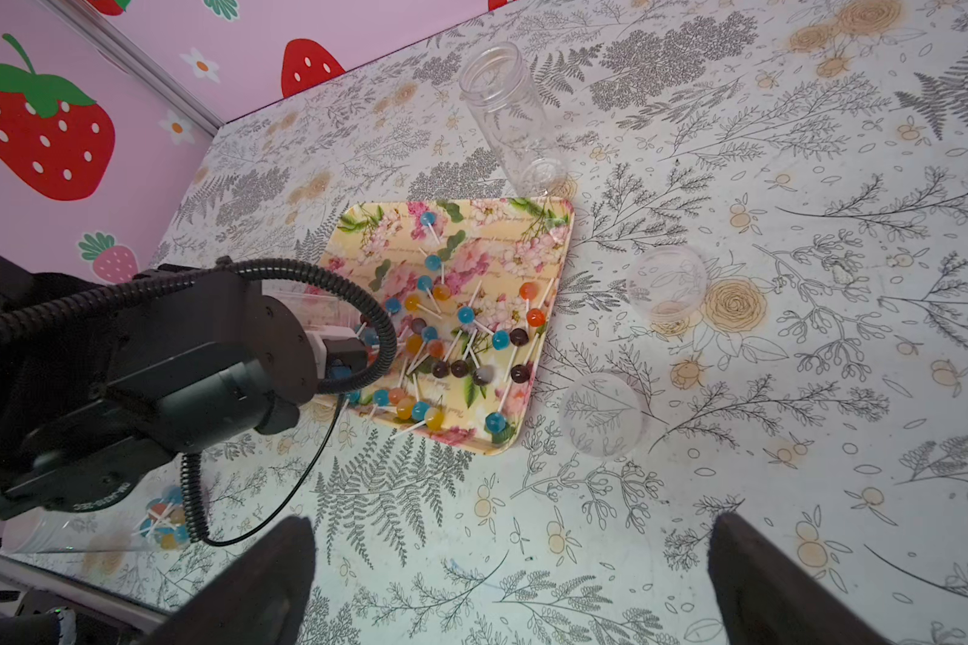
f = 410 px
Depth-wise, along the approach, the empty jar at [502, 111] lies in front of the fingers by 28.3 centimetres.
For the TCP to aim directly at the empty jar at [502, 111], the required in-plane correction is 0.7 centimetres left and 7.5 centimetres up.
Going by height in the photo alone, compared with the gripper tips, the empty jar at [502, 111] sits higher.
